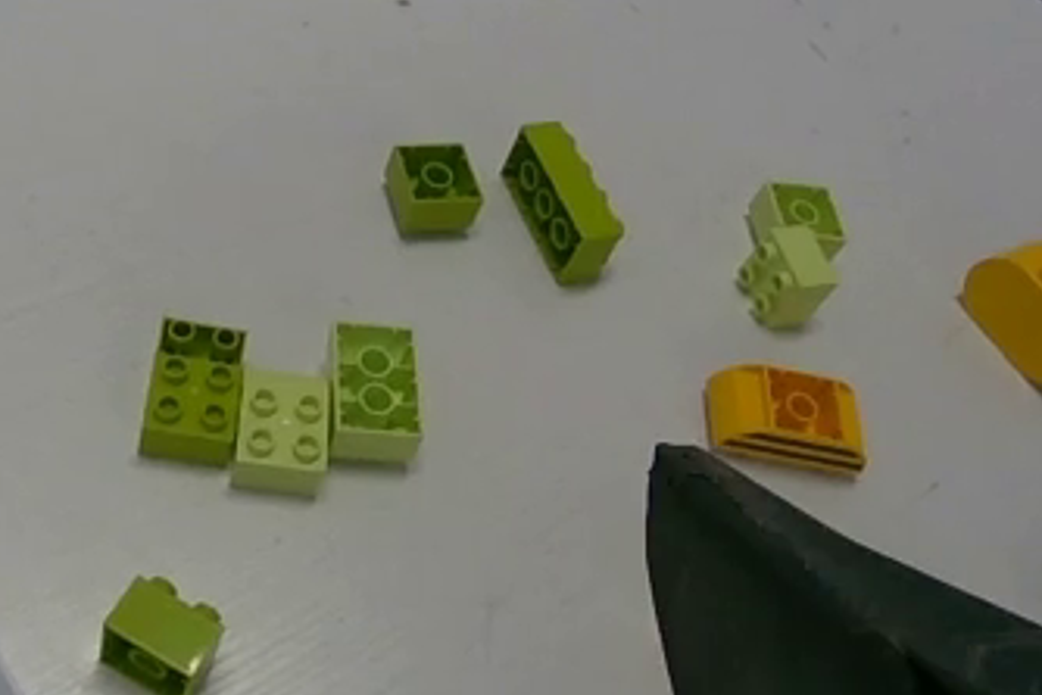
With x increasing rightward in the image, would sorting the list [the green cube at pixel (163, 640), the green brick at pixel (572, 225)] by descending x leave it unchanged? no
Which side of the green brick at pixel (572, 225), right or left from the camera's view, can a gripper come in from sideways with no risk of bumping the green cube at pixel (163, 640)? right
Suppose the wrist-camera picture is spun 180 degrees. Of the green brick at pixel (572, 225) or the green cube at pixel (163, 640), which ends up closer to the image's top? the green cube
